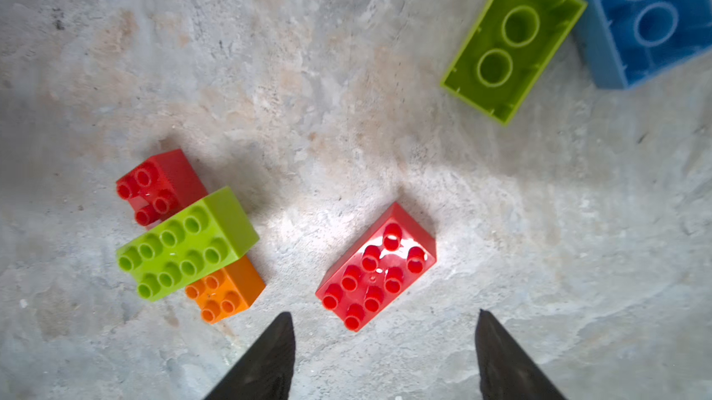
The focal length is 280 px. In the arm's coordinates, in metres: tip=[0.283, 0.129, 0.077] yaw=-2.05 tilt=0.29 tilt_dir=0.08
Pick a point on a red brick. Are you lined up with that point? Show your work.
Red brick: pixel (376, 266)
Going straight down, the gripper lands at: (397, 252)
Error right in the picture: about -0.010 m
Error up in the picture: about -0.007 m
Picture right, in the arm's axes = (cos(yaw), sin(yaw)) = (cos(-2.05), sin(-2.05)) = (-0.461, -0.887)
Picture up, in the arm's axes = (-sin(yaw), cos(yaw)) = (0.887, -0.461)
Move = error right * picture right + error up * picture up = -0.010 * (-0.461, -0.887) + (-0.007) * (0.887, -0.461) = (-0.002, 0.012) m
Target = tip + move = (0.283, 0.129) + (-0.002, 0.012) = (0.281, 0.141) m
Distance to move = sqrt((-0.002)^2 + 0.012^2) = 0.012 m
Lined up (within 0.02 m)? 0.012 < 0.02, so yes
